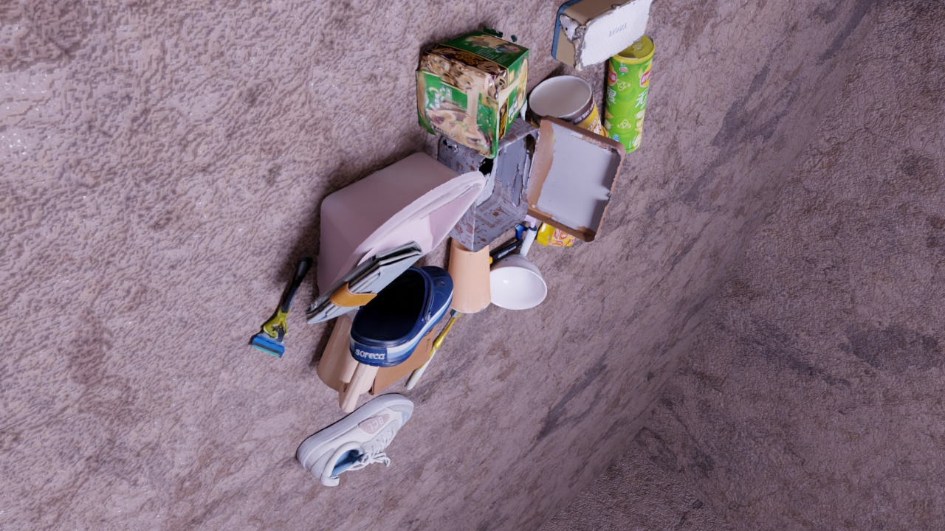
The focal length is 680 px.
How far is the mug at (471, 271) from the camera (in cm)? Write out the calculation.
Edge pixels: (460, 244), (460, 313)
Actual span ≈ 11.2 cm
Apparent span = 313 − 244 = 69 px
Distance from the camera = focal length × actual span ÷ apparent span = 680 × 11.2 ÷ 69 = 110.4 cm
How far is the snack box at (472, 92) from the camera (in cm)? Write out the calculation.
Edge pixels: (485, 27), (485, 156)
Actual span ≈ 15.8 cm
Apparent span = 156 − 27 = 129 px
Distance from the camera = focal length × actual span ÷ apparent span = 680 × 15.8 ÷ 129 = 83.3 cm
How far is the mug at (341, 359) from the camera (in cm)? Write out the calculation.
Edge pixels: (351, 314), (345, 413)
Actual span ≈ 13.9 cm
Apparent span = √((351 − 345)² + (413 − 314)²) = 99 px
Distance from the camera = focal length × actual span ÷ apparent span = 680 × 13.9 ÷ 99 = 95.5 cm
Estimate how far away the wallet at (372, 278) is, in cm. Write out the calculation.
Edge pixels: (312, 324), (415, 241)
Actual span ≈ 15.6 cm
Apparent span = √((415 − 312)² + (324 − 241)²) = 132 px
Distance from the camera = focal length × actual span ÷ apparent span = 680 × 15.6 ÷ 132 = 80.4 cm
